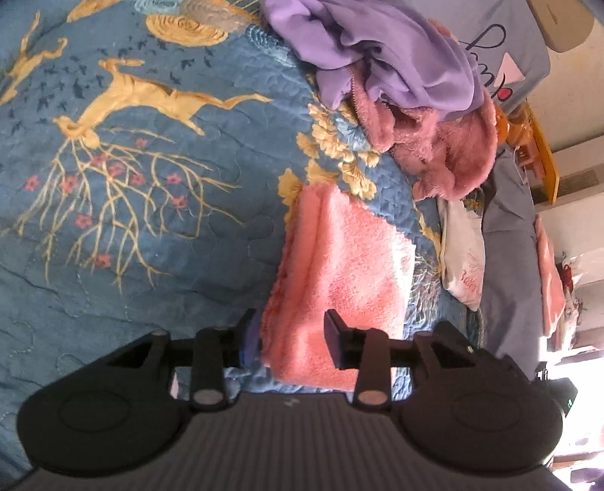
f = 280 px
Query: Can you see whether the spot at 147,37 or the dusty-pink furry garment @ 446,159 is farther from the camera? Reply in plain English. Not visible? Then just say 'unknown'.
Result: The dusty-pink furry garment @ 446,159 is further.
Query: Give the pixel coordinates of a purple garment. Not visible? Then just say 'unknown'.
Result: 384,49
